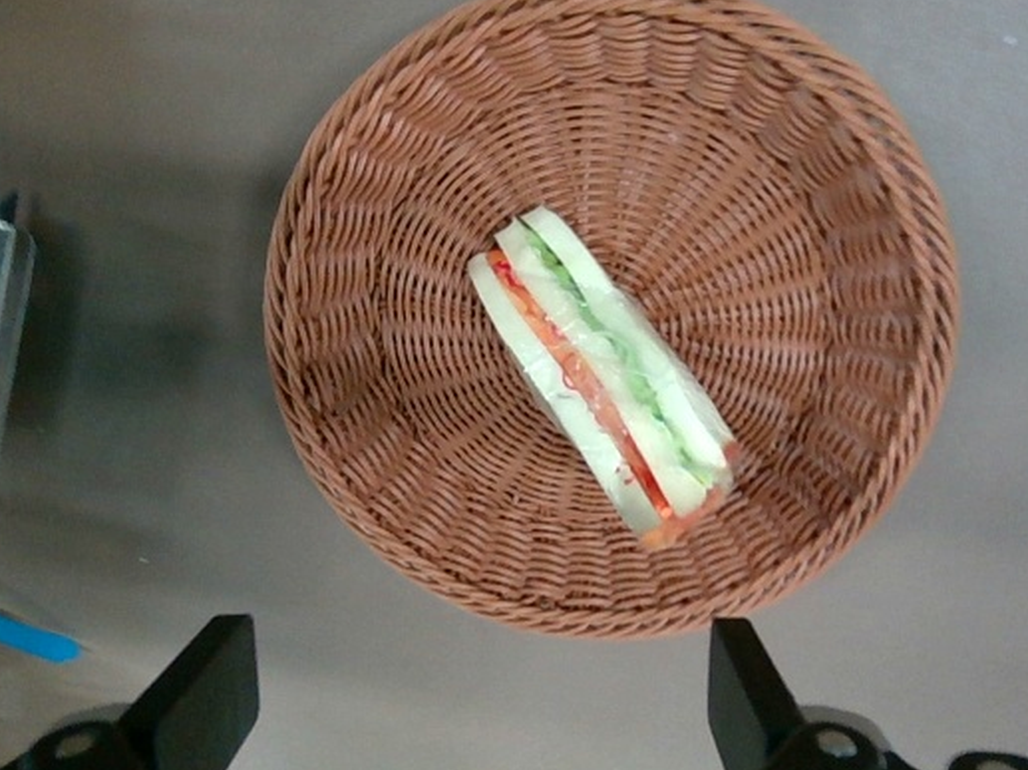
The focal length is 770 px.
Q1. If the left arm grips the sandwich across its width and the right arm grips the basket at pixel (402, 492) the same way, which arm's gripper is open wider, right arm or left arm?
A1. right arm

Q2. When grasped by the same hand, would the basket at pixel (402, 492) stick out further from the fingers than the sandwich?
A2. yes

